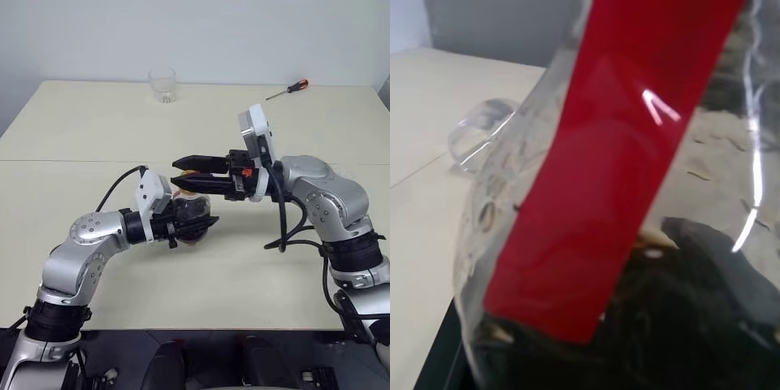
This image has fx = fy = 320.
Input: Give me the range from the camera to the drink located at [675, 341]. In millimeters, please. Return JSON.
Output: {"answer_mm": 75}
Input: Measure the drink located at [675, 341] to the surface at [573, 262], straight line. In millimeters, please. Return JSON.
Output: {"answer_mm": 31}
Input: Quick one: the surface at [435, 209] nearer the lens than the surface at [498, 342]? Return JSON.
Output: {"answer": false}
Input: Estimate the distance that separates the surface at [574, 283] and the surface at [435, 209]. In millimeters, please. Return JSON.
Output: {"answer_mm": 266}
